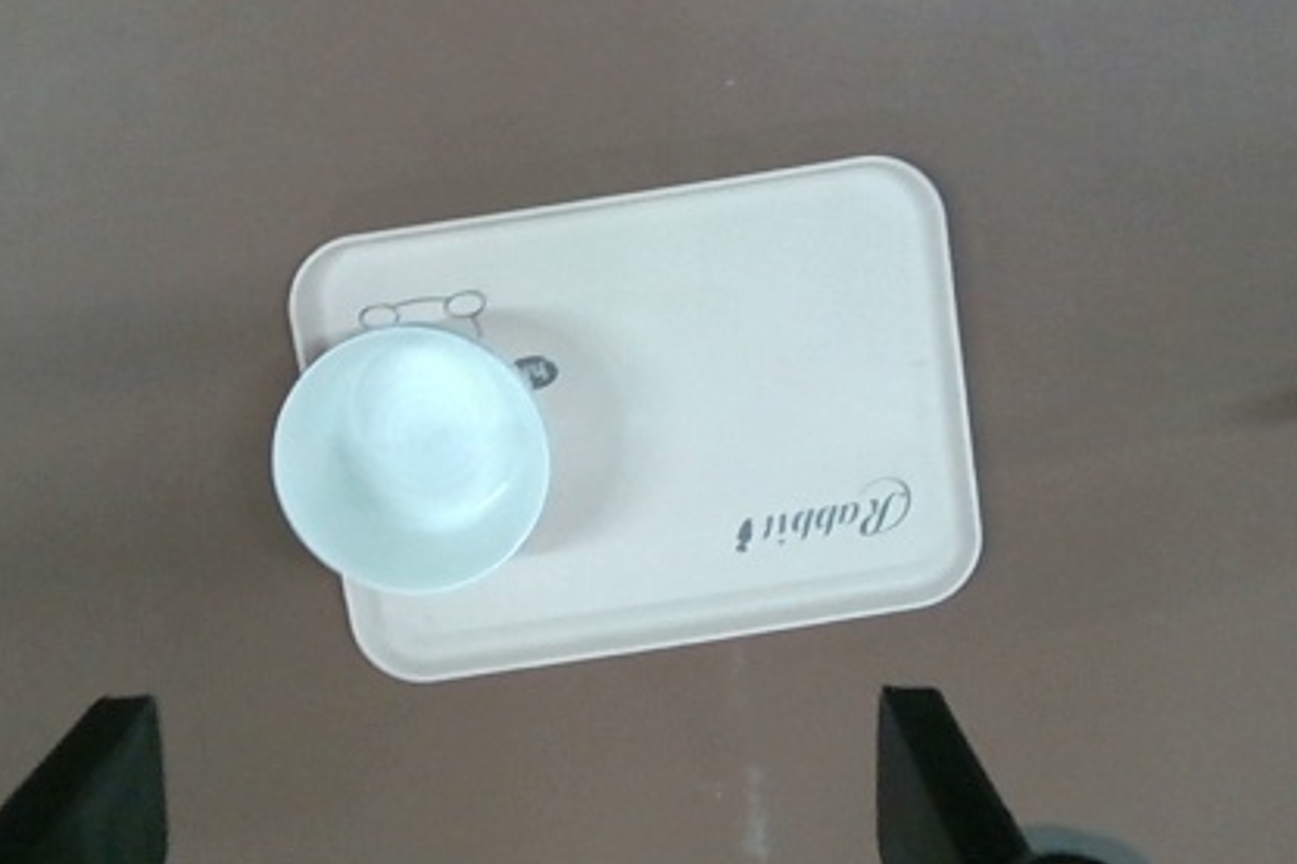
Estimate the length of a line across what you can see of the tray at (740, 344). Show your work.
True span ≈ 22.1 cm
Edges: (607, 200), (675, 644)
Apparent span = √((675 - 607)² + (644 - 200)²) = 449 px
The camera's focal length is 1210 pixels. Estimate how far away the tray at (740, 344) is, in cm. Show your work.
Distance = focal length × true span / apparent span = 1210 × 22.1 / 449 = 59.6 cm
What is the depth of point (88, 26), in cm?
55.2
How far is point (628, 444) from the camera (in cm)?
57.9
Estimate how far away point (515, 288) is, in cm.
56.9
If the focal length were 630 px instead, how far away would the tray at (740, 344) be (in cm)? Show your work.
Distance = focal length × true span / apparent span = 630 × 22.1 / 449 = 31.0 cm
